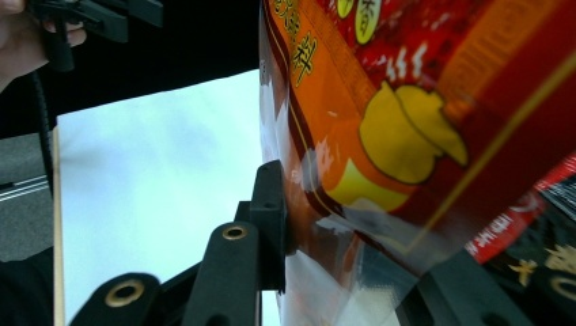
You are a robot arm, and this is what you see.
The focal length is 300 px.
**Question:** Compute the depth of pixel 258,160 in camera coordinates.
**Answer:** about 0.456 metres

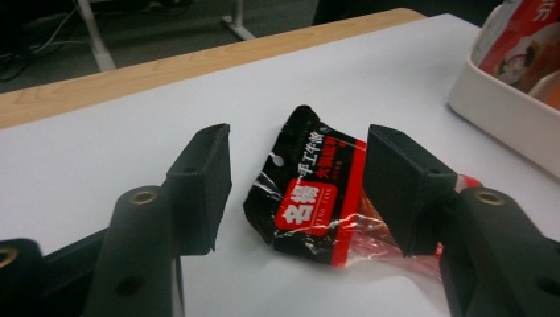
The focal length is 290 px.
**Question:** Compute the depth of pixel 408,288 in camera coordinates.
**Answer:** about 0.165 metres

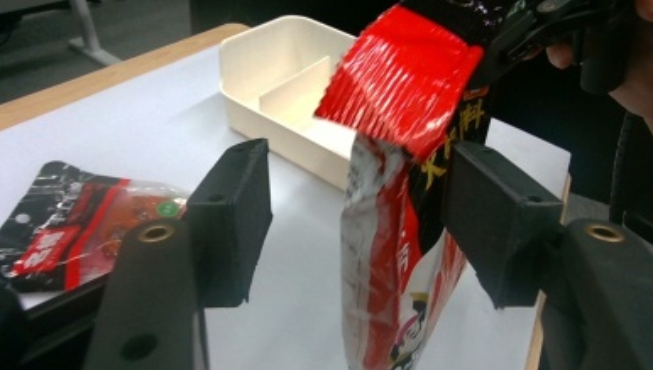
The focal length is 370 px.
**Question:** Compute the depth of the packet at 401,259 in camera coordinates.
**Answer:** about 0.148 metres

